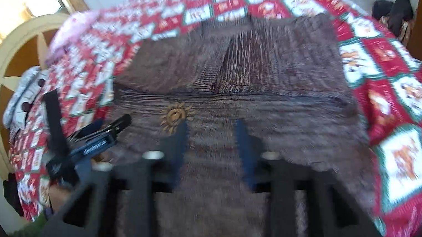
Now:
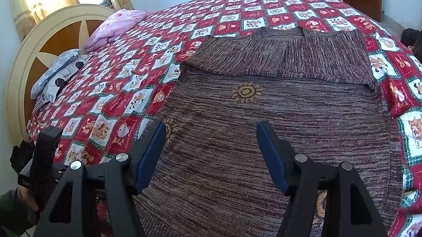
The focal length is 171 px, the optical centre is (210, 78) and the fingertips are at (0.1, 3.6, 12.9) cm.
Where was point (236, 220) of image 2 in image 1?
out of view
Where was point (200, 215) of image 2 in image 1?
out of view
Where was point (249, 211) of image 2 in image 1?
out of view
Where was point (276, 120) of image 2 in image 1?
[209, 159]
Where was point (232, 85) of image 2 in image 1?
[162, 107]
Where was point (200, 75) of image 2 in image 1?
[132, 95]
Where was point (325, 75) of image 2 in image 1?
[277, 87]
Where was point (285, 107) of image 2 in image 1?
[221, 138]
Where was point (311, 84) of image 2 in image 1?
[258, 101]
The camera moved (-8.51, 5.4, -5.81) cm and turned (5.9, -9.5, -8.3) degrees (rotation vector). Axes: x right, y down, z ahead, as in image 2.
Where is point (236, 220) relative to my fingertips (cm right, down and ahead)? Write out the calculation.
Match in image 1: out of view, so can't triangulate
Depth by eye: about 13.7 cm
Right of the camera: about 2.9 cm
Down from the camera: about 15.5 cm
Offset = (right, down, depth) - fingertips = (2.9, 15.5, 13.7) - (0.1, 3.6, 12.9) = (2.8, 11.9, 0.8) cm
Would closing now pinch that exact spot? no
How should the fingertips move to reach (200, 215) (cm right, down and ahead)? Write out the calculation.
Match in image 1: out of view, so can't triangulate
Depth by eye: about 15.3 cm
Right of the camera: about -1.2 cm
Down from the camera: about 16.2 cm
Offset = (right, down, depth) - fingertips = (-1.2, 16.2, 15.3) - (0.1, 3.6, 12.9) = (-1.3, 12.6, 2.4) cm
Would closing now pinch that exact spot? no
